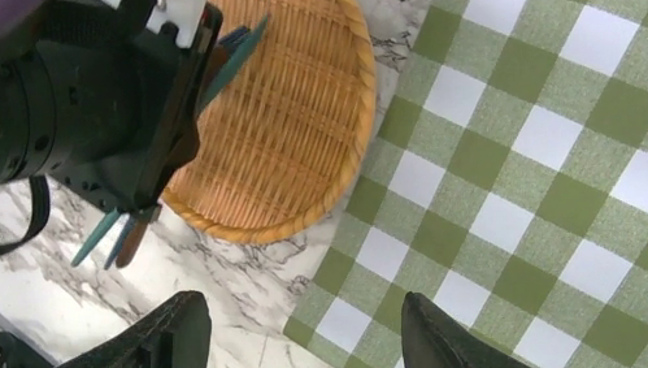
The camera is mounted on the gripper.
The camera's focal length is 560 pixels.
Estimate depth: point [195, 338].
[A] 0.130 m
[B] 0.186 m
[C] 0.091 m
A
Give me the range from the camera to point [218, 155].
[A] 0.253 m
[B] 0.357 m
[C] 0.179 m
B
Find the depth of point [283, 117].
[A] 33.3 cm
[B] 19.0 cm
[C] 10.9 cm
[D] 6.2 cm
A
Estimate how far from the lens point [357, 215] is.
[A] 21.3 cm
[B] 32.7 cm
B
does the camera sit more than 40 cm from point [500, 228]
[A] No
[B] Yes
A
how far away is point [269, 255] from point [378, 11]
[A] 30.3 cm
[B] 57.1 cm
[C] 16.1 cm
C
